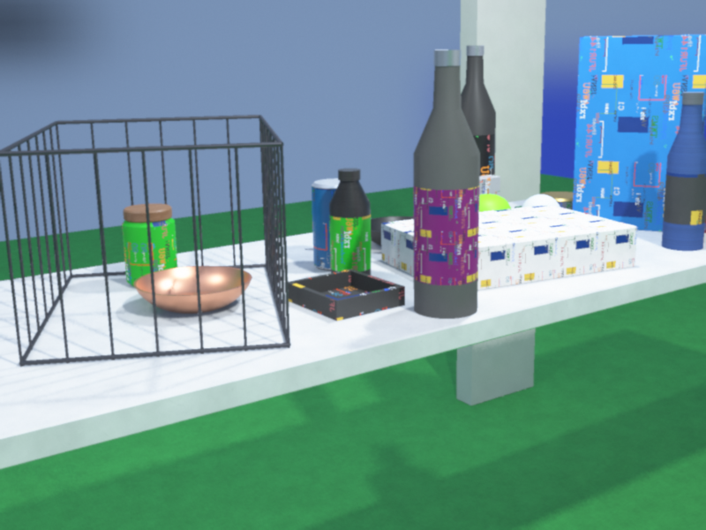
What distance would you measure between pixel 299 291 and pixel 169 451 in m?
1.549

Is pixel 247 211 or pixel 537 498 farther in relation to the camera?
pixel 247 211

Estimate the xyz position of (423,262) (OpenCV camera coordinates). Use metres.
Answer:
(0.081, -0.003, 1.035)

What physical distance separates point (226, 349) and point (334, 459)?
1.559 meters

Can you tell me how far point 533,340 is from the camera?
9.408 ft

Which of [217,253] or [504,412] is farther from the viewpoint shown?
[504,412]

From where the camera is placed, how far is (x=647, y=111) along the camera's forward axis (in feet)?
4.733

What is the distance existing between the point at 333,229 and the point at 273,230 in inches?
3.98

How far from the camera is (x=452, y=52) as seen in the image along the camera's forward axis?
0.989 m

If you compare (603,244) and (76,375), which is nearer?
(76,375)

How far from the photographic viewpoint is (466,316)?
1.044 m

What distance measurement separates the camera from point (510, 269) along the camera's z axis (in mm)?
1168

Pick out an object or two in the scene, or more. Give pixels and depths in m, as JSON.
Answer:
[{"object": "box", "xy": [631, 122], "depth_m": 1.456}, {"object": "bottle", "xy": [349, 224], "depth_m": 1.180}]

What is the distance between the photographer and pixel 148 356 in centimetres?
92.6

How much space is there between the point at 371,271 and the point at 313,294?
20.3 cm

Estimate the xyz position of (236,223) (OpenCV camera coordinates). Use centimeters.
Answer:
(-72.9, -25.6, 561.6)

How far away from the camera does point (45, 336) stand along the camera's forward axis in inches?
39.51

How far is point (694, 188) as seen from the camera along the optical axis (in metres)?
1.318
